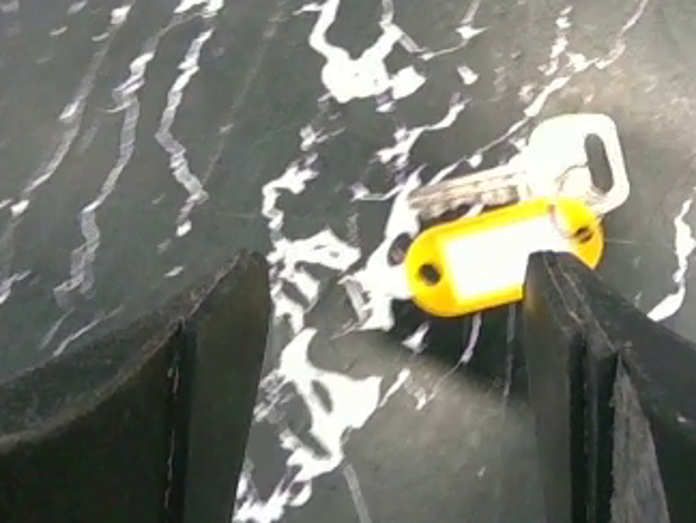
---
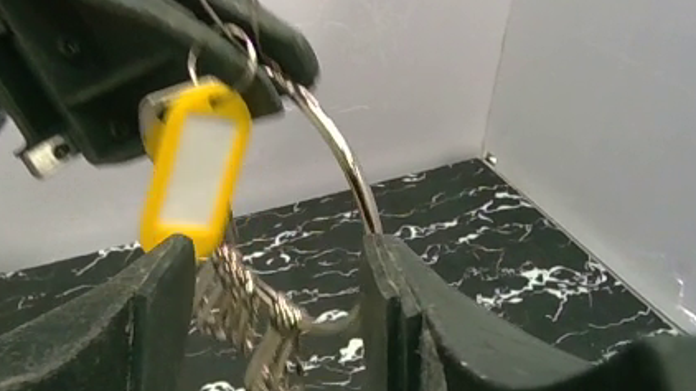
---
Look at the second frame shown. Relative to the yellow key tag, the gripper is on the right.
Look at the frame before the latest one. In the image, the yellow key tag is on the right.
